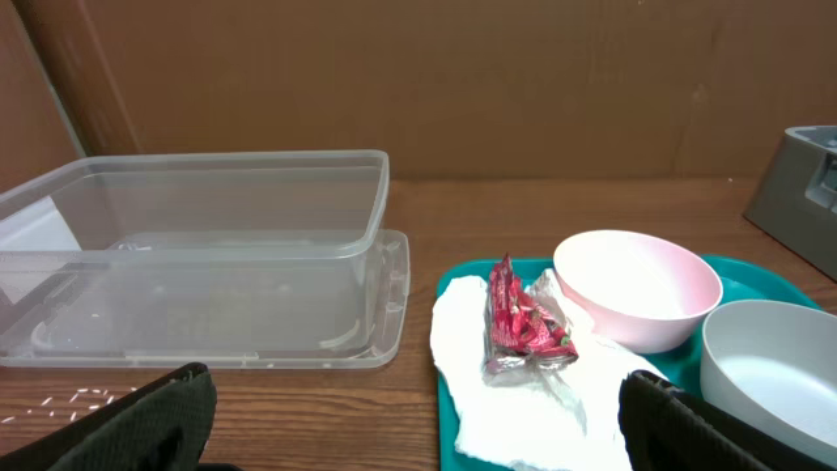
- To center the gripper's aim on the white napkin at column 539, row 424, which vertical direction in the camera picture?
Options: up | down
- down
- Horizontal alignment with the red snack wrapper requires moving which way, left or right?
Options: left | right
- right
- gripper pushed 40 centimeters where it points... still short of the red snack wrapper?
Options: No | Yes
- No
